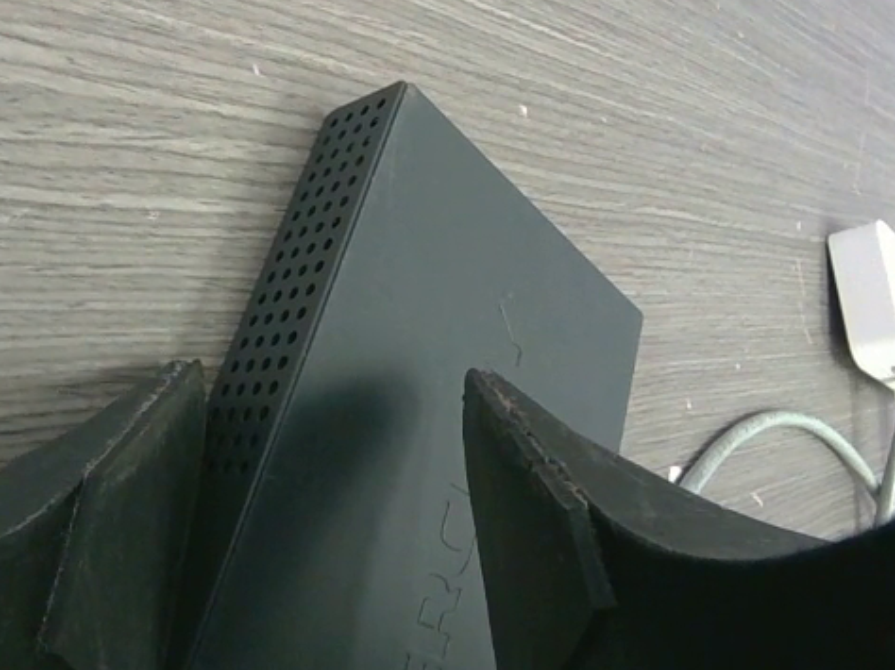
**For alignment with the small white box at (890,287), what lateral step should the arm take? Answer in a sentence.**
Centering the tool tip on the small white box at (890,287) calls for a sideways translation of 25.3 cm to the right.

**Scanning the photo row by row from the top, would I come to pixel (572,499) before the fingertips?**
No.

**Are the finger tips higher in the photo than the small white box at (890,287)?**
No.

